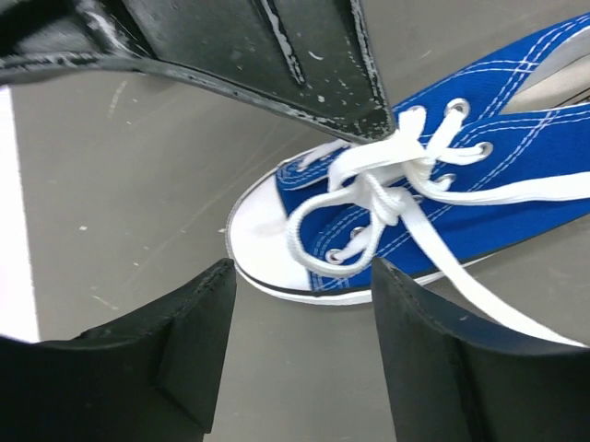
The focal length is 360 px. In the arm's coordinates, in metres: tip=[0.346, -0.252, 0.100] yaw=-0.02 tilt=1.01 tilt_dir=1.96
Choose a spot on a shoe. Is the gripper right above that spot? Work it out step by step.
Shoe: at (308, 227)
Where the gripper would land: (347, 260)
Offset right in the picture ~ -0.021 m
Offset up in the picture ~ 0.017 m
Picture right, in the arm's axes = (cos(yaw), sin(yaw)) = (cos(-0.02), sin(-0.02)) = (1.000, -0.020)
Picture up, in the arm's axes = (-sin(yaw), cos(yaw)) = (0.020, 1.000)
Move = offset right * picture right + offset up * picture up = -0.021 * (1.000, -0.020) + 0.017 * (0.020, 1.000) = (-0.021, 0.017) m
New position = tip + move = (0.346, -0.252) + (-0.021, 0.017) = (0.325, -0.235) m
Length of the move = sqrt((-0.021)**2 + 0.017**2) = 0.027 m
Lined up (within 0.02 m)? 0.027 >= 0.02, so no
